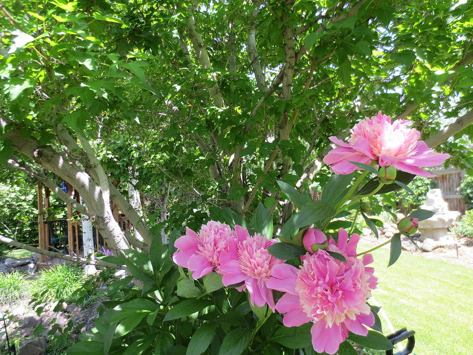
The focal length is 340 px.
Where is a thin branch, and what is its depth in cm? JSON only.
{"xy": [49, 185], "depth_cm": 274.3}
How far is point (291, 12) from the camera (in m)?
2.904
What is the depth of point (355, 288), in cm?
173.5
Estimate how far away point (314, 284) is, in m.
1.738
